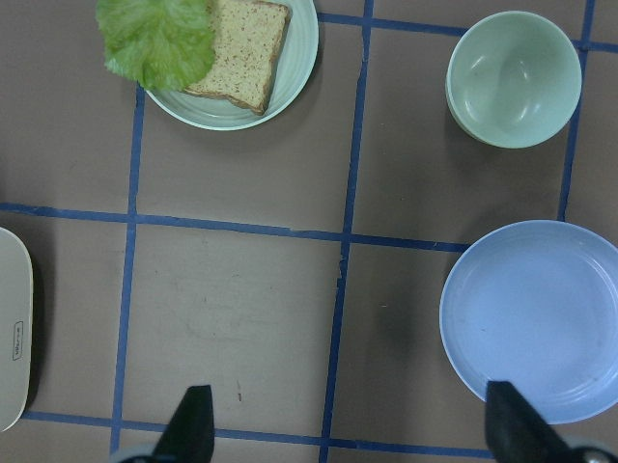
The 3D distance between point <381, 234> and point <191, 374> comes to 27.0 cm.
In the real scene, point <379, 68> and point <321, 410> are separated by 39.5 cm, point to point.
Relative to the camera, point <191, 374> sits at a depth of 51.4 cm.
From the lens, point <381, 234> is about 50.9 cm away.
